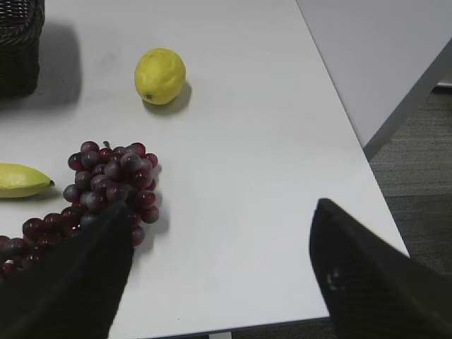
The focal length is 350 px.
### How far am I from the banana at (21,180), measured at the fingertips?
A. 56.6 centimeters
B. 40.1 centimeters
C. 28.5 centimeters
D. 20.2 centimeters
C. 28.5 centimeters

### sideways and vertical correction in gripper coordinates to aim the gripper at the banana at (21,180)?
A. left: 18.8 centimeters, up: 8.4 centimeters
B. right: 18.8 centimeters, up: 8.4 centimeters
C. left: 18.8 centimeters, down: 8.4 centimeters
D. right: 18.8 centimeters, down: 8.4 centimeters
C. left: 18.8 centimeters, down: 8.4 centimeters

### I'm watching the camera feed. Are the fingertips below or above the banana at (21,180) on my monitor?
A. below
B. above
A. below

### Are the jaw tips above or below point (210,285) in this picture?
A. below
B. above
B. above

